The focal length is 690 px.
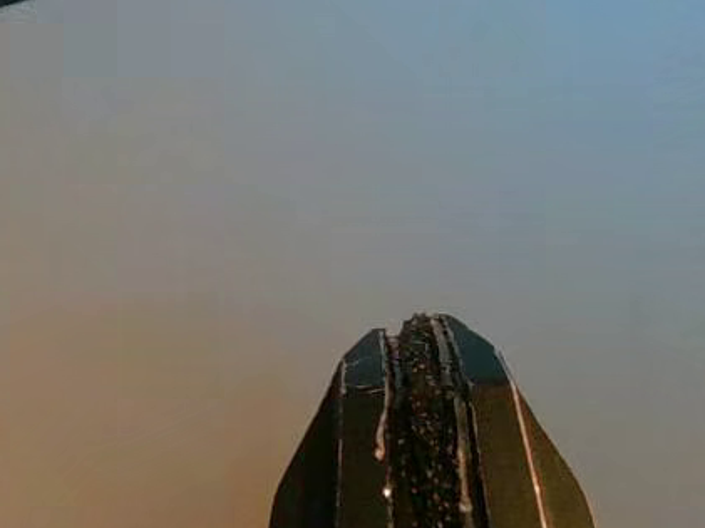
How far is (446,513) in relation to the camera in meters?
0.07

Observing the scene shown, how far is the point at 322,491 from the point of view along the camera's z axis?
0.232 feet

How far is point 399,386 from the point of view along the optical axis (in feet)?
0.27

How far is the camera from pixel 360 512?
0.07m

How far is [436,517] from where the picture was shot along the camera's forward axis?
0.220 feet
